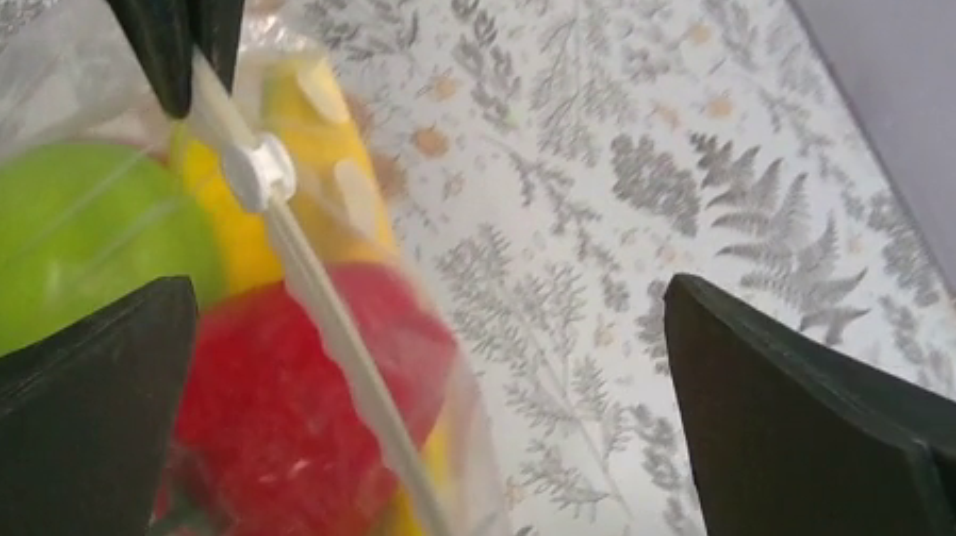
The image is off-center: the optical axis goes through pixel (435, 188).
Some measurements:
Q1. where is the red pepper relative to the camera? answer as x, y, z in centimeters, using x right, y down, z forward.
A1. (-3.8, 6.4, 20.0)

Q2. Measured from the gripper fingertips, where does the green apple sit? Use centimeters and the camera axes x right, y down, z forward, and give x, y, z.
A2. (-9.7, -0.8, 7.0)

